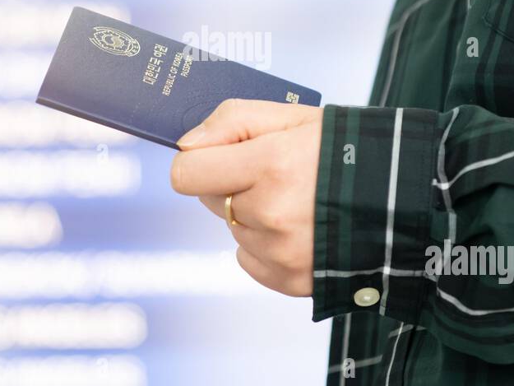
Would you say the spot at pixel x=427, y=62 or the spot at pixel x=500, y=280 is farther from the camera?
the spot at pixel x=427, y=62
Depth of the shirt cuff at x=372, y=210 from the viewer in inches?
approximately 22.4 inches
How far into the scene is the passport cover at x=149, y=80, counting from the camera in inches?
approximately 25.1 inches
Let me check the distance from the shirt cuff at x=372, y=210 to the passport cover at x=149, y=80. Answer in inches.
approximately 5.3 inches
